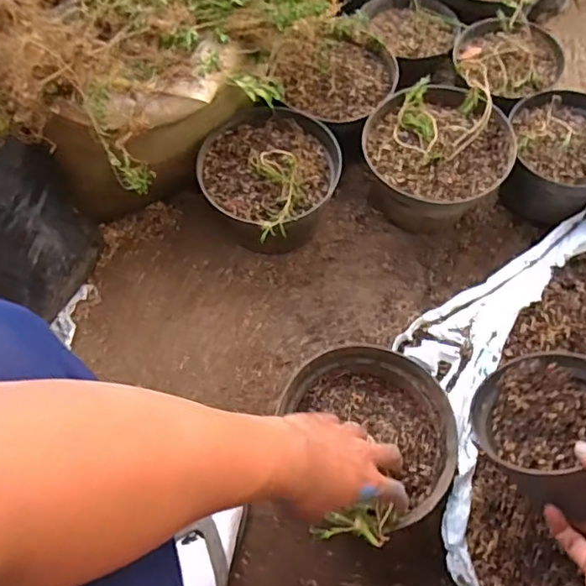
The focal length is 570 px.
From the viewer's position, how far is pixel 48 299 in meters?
0.695

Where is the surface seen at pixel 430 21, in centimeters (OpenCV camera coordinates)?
(19.8, -39.2, 81.6)

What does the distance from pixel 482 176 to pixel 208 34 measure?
13.91 inches

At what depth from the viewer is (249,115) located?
733 millimetres

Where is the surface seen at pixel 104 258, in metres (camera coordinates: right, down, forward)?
(-0.258, -0.047, 0.775)

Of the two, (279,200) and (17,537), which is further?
(279,200)

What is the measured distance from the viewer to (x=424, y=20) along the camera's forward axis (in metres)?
0.817

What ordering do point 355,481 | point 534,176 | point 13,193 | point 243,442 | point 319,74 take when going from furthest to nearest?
point 319,74 → point 534,176 → point 13,193 → point 355,481 → point 243,442

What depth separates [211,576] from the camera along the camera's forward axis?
574 millimetres

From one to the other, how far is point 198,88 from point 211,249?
229 millimetres

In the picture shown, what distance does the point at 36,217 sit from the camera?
0.654 metres

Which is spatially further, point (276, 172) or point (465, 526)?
point (276, 172)

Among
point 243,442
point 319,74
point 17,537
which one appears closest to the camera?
point 17,537

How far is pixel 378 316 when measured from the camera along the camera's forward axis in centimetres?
73.3

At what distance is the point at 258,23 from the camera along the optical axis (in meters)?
0.624

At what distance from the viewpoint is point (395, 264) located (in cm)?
76.3

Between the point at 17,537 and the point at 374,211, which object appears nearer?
the point at 17,537

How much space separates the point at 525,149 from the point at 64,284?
60.2cm

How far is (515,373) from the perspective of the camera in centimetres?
50.9

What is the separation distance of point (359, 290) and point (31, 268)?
403 millimetres

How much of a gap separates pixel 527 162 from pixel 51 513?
660 mm

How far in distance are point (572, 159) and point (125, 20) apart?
1.813ft

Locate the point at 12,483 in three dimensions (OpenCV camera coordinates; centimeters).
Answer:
(-10.2, 6.9, 20.6)
